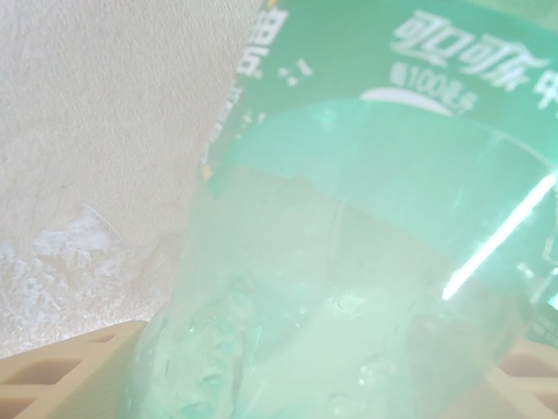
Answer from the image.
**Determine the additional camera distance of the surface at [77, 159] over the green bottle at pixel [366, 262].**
Approximately 0.03m

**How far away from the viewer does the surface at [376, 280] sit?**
Approximately 0.06m

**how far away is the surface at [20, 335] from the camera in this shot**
Approximately 0.10m

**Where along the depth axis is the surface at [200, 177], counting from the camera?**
Approximately 0.09m

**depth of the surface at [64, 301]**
Approximately 0.10m

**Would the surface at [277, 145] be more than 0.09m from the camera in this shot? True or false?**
False

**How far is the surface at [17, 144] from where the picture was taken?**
Approximately 0.09m

